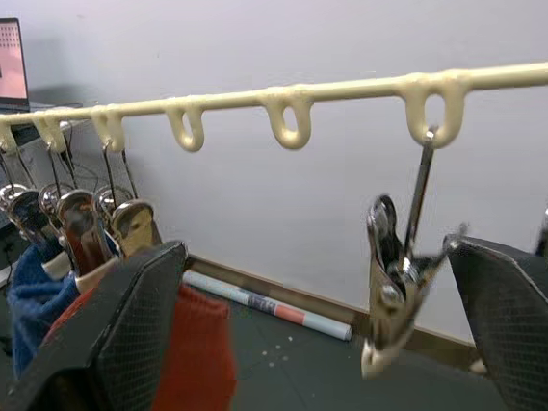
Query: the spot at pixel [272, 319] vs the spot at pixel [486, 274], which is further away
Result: The spot at pixel [272, 319]
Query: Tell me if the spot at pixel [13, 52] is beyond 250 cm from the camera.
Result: No
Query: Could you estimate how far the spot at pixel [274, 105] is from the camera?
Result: 11.7 cm
